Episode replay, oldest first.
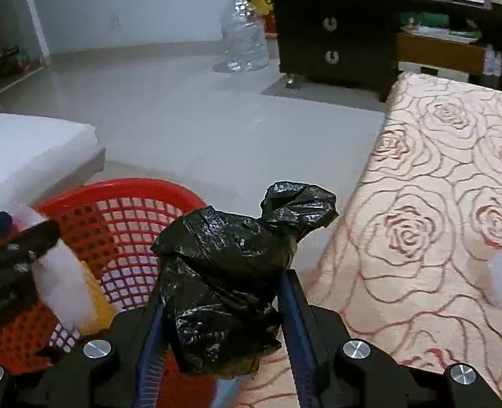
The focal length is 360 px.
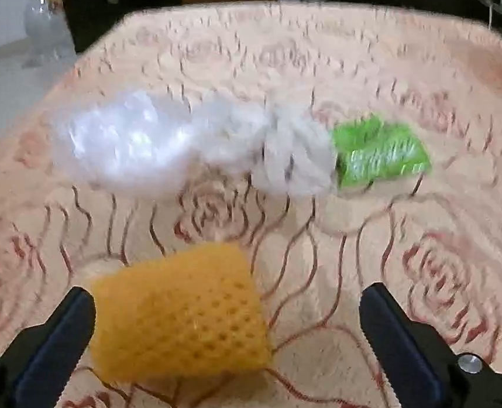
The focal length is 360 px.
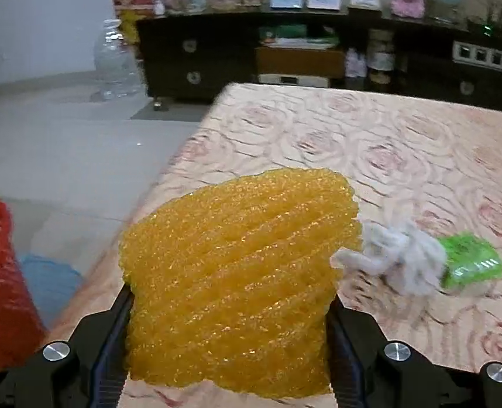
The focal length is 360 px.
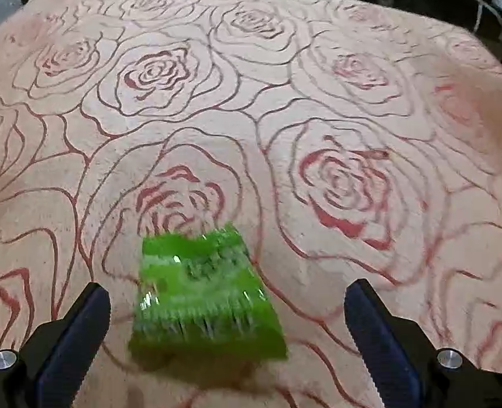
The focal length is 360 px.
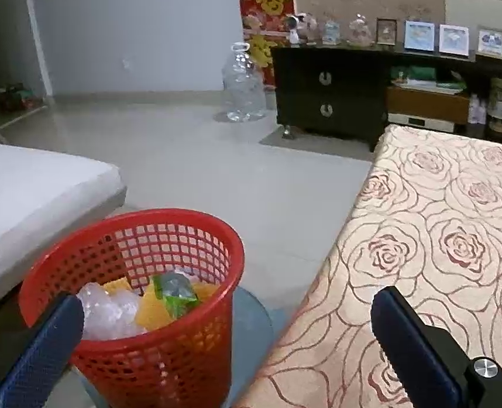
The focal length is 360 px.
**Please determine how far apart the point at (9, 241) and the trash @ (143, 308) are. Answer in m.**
0.29m

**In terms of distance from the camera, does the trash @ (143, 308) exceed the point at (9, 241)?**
No

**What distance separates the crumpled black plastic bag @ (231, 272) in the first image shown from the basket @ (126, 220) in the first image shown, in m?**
0.24m

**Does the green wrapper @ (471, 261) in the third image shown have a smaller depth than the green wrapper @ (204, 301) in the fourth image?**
No

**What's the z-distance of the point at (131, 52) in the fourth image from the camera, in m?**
0.28m

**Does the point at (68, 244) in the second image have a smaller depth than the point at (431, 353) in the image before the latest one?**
No

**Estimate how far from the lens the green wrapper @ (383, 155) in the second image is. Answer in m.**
0.21m

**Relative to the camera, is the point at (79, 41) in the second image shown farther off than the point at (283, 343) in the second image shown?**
Yes

